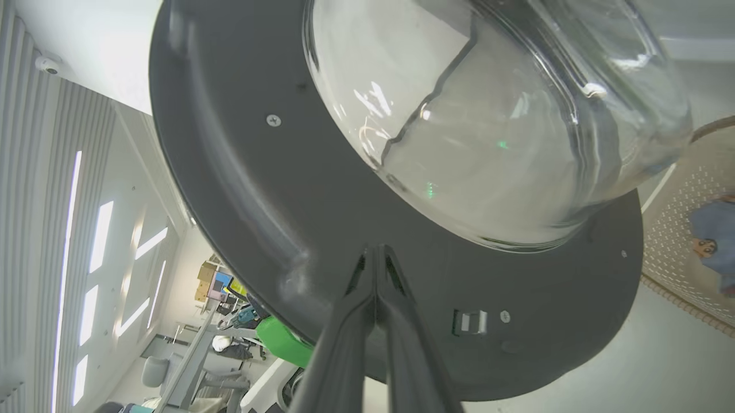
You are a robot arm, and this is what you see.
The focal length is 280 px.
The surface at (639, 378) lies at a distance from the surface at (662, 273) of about six inches.
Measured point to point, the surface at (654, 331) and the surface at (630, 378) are three inches apart.
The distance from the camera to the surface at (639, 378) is fifteen inches.
